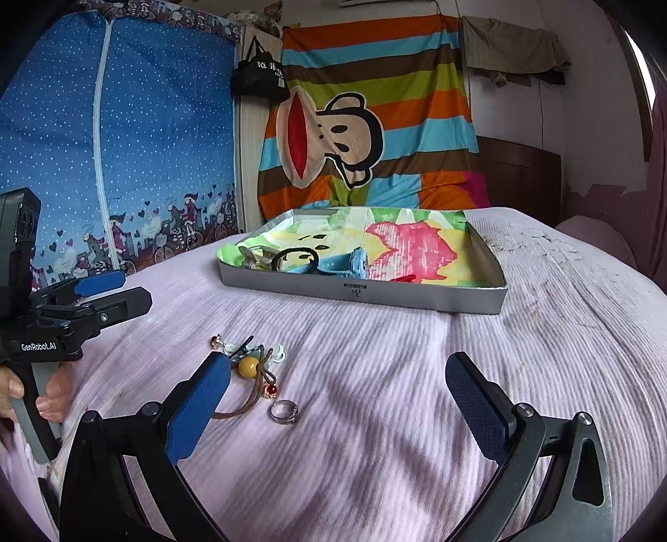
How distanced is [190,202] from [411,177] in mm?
1109

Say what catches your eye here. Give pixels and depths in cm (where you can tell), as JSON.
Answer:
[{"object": "silver ring", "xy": [284, 412]}, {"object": "blue printed wardrobe", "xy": [104, 146]}, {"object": "yellow bead", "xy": [247, 367], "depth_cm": 18.6}]

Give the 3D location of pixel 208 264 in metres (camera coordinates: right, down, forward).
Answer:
(-0.185, -0.025, 0.343)

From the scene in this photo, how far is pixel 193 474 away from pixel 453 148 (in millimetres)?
1613

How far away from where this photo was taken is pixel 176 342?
206mm

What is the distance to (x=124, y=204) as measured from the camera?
65.1 cm

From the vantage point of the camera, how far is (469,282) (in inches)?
11.63

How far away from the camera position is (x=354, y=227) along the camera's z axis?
45.9 centimetres

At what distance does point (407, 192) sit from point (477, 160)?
544mm

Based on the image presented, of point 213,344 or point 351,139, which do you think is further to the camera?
point 351,139

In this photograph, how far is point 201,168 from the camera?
96.1 centimetres

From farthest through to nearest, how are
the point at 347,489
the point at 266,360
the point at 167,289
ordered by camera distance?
the point at 167,289 > the point at 266,360 > the point at 347,489

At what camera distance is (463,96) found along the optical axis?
114.7 centimetres

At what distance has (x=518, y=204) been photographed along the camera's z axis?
1.26 meters

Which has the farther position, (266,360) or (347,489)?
(266,360)

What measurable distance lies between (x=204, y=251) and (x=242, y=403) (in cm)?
29.2

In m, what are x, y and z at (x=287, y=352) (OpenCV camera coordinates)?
(-0.041, 0.061, 0.212)

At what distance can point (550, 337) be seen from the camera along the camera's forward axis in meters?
0.17
